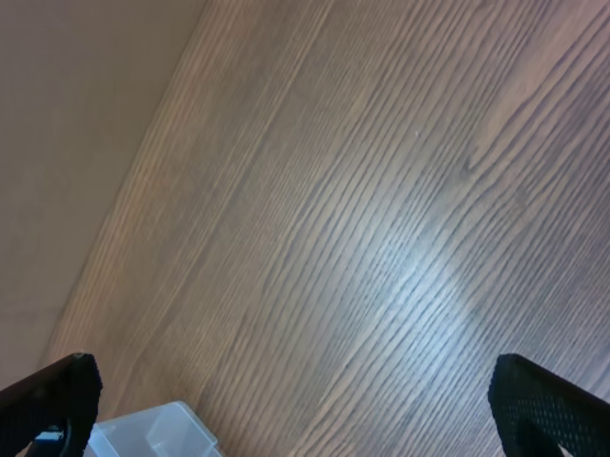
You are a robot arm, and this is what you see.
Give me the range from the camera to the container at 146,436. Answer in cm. 42.5 cm
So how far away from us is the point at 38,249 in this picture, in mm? 499 mm
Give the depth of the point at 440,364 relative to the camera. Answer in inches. 14.6 in
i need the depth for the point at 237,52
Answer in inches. 19.1 in
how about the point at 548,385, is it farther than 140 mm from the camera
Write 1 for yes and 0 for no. 0
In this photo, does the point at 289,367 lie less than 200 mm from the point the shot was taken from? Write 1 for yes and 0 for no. 0
